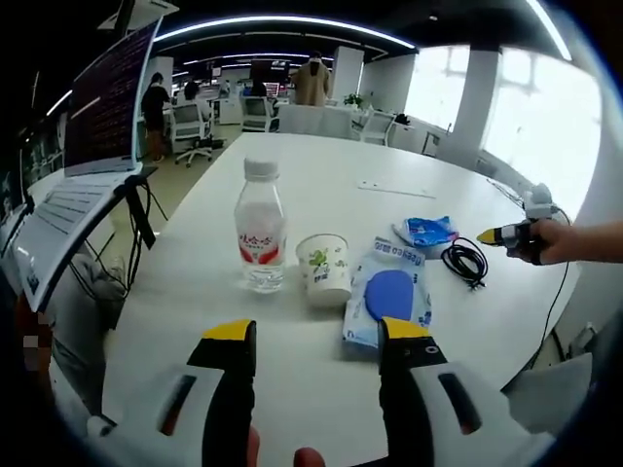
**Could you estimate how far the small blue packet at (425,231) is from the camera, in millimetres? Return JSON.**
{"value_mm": 373}

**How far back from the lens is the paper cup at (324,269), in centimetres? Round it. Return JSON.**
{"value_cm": 24}

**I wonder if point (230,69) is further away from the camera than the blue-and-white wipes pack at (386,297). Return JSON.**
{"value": true}

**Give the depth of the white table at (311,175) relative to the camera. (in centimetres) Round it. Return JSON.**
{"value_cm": 57}

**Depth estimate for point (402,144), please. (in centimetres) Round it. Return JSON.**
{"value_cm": 304}

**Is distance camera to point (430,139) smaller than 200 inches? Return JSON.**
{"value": true}

